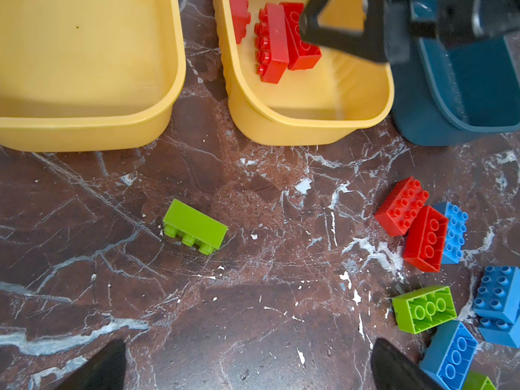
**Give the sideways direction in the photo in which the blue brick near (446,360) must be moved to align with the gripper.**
Left

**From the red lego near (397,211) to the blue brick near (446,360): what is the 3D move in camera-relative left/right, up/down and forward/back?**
Right by 43mm / down by 147mm / back by 15mm

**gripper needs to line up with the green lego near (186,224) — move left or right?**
Left

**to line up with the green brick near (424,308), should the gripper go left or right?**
Right

